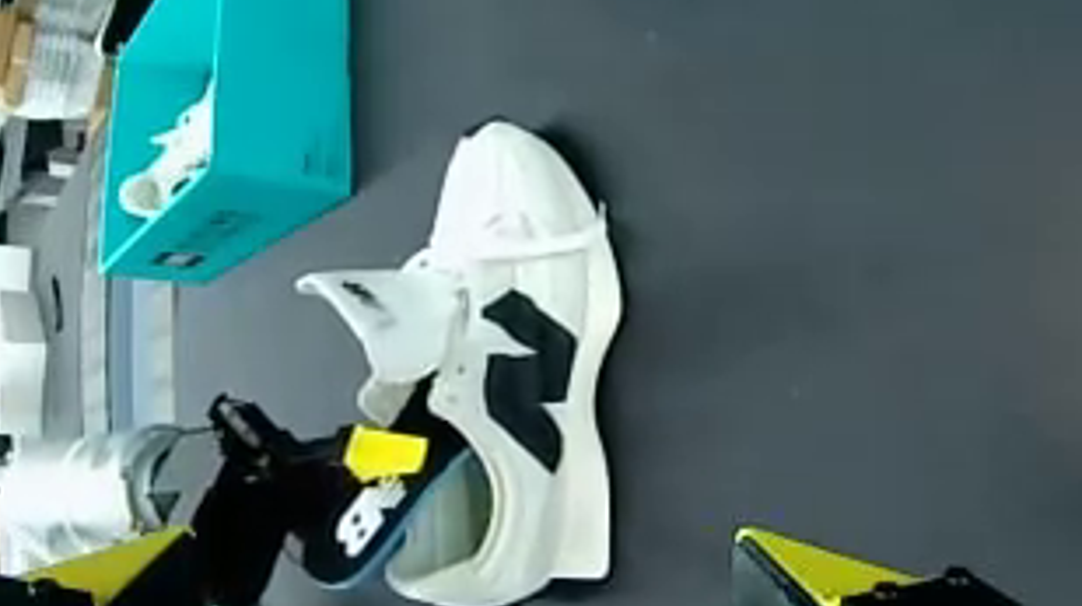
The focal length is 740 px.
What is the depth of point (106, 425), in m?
1.288
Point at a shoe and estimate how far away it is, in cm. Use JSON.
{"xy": [495, 324], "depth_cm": 39.5}
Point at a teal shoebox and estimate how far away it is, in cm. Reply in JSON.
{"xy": [246, 26], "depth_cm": 60.4}
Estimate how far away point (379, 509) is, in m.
0.383
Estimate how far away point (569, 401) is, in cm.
40.5
